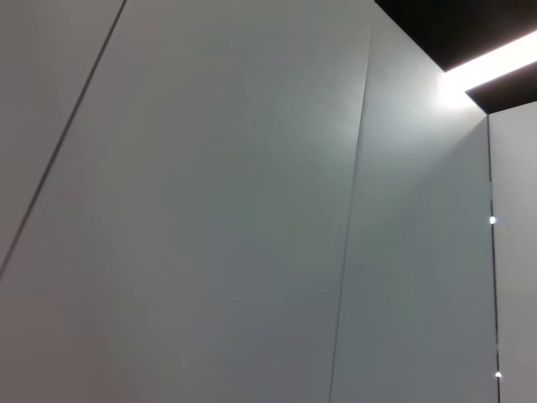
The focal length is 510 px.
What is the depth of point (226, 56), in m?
0.643
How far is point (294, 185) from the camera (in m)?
0.680
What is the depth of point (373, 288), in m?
0.750
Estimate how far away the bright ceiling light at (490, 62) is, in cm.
237.3
